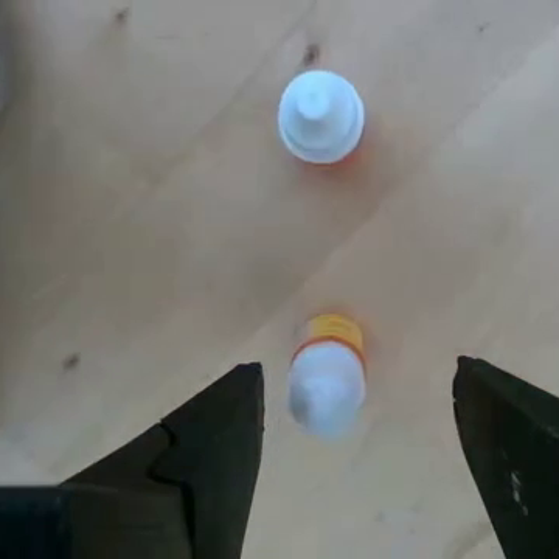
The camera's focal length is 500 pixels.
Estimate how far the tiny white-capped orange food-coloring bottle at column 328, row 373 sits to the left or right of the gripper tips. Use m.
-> left 0.006 metres
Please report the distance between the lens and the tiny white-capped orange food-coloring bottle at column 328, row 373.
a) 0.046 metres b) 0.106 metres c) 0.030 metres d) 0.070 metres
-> b
